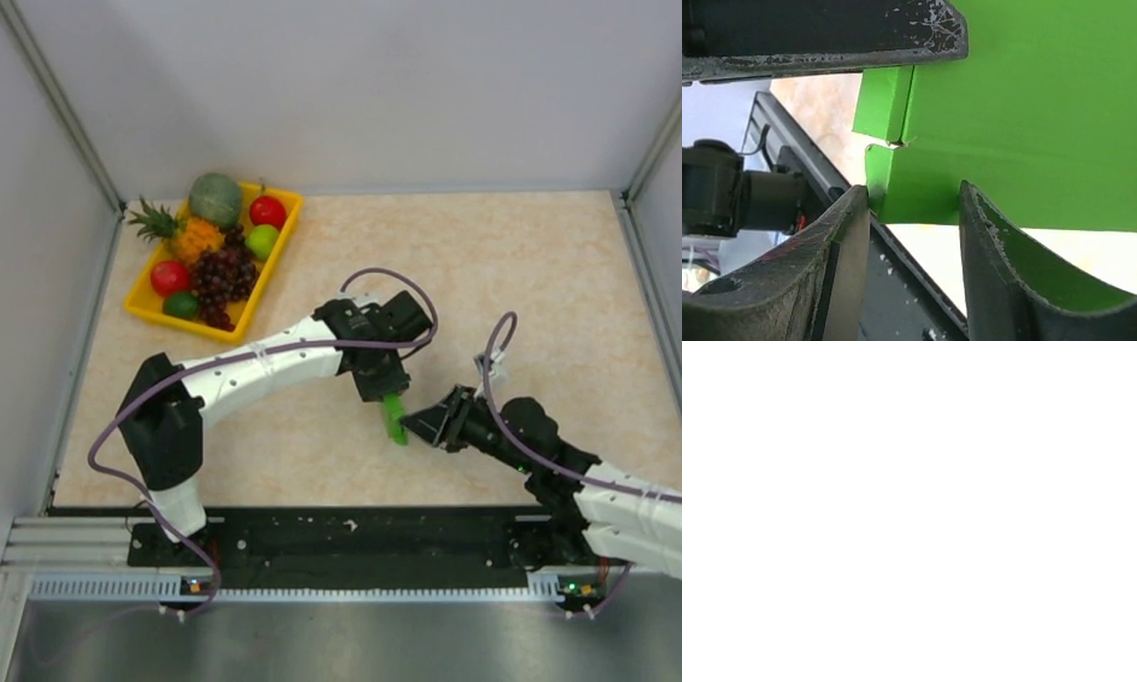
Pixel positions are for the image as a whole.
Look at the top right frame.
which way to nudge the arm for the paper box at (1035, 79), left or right right
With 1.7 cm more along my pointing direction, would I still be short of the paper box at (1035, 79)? Yes.
